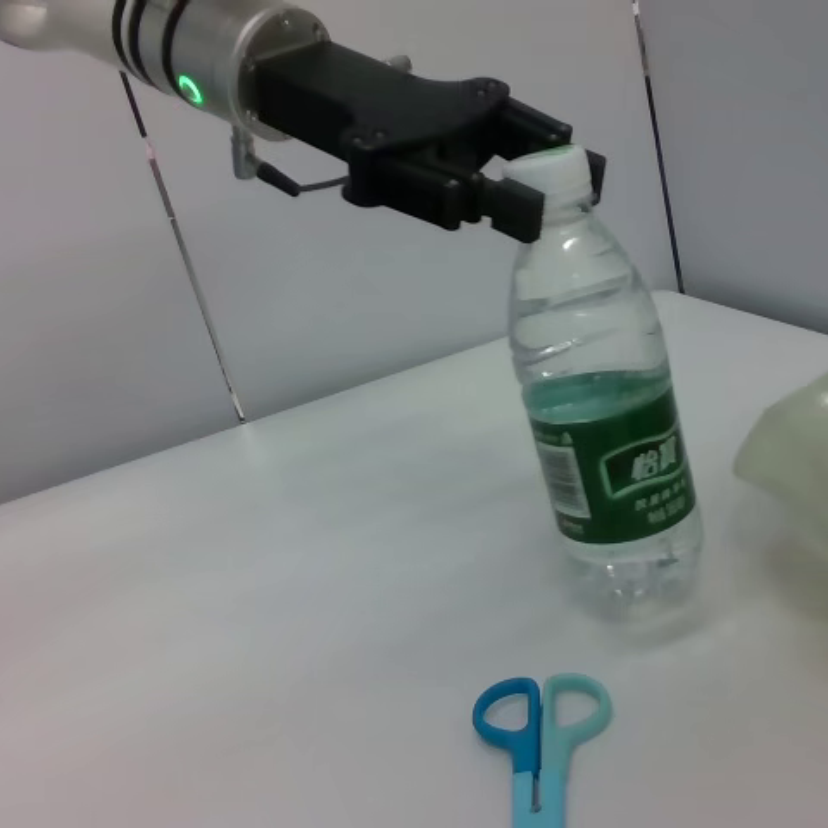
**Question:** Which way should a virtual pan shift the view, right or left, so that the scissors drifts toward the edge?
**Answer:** Left.

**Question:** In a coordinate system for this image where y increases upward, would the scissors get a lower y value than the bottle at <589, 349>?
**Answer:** Yes.

